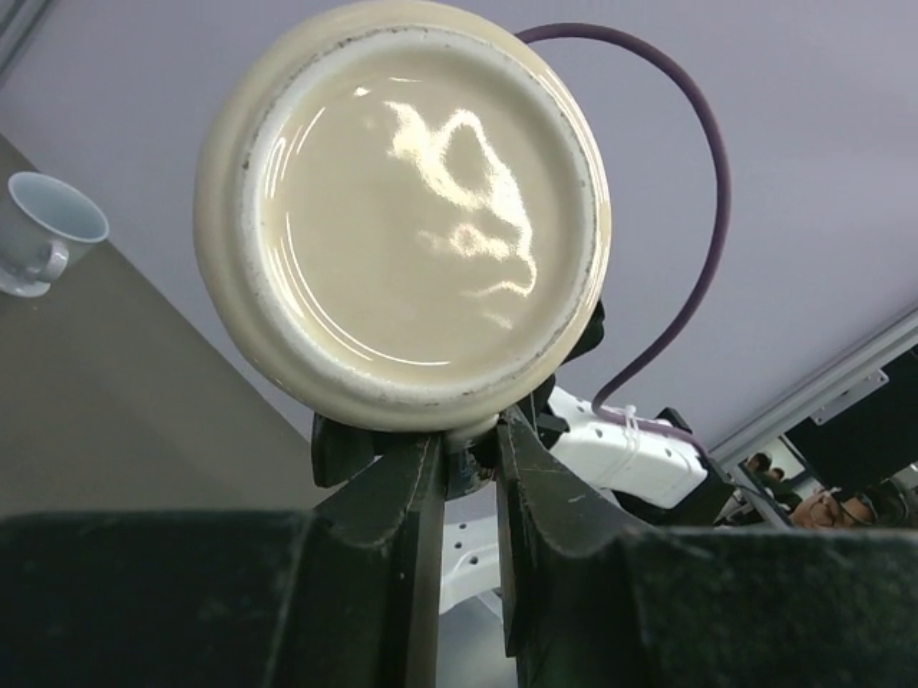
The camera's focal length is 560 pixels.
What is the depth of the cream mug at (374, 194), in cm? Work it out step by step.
Actual size ~ 7.8 cm
Endpoints: (232, 91), (576, 341)
Size in the image = sqrt((576 - 232)**2 + (341 - 91)**2) = 425 px
Depth = focal length * actual size / size in the image = 560 * 7.8 / 425 = 10.3 cm
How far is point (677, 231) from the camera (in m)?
0.707
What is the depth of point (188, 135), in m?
0.720
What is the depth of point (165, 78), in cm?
70.5
